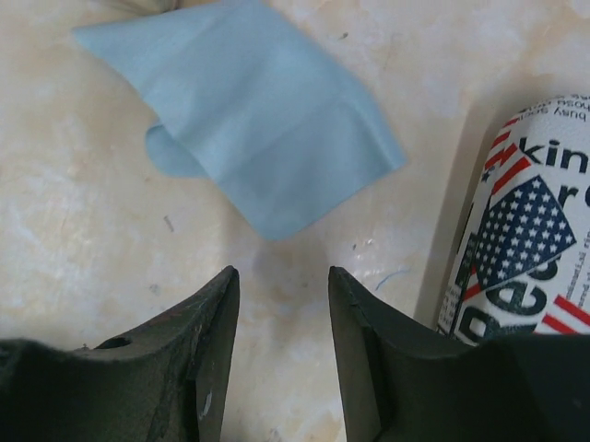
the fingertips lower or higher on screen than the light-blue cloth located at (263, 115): lower
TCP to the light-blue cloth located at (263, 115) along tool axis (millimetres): 46
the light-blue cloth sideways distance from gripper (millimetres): 9 left
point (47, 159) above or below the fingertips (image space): above
